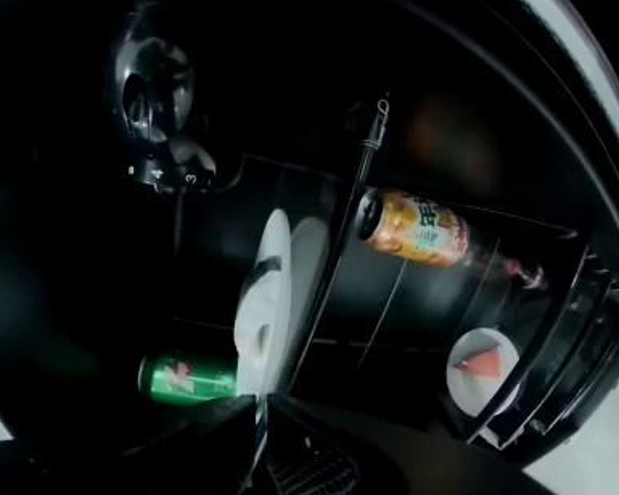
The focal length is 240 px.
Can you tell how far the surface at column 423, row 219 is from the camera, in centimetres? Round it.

22 cm

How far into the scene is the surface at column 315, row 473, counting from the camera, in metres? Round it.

0.06 m

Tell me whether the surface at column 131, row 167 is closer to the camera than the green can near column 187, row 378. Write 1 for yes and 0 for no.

1

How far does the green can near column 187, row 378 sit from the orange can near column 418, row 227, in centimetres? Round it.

26 cm

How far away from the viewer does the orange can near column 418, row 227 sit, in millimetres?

219 mm

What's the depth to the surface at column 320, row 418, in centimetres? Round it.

7 cm

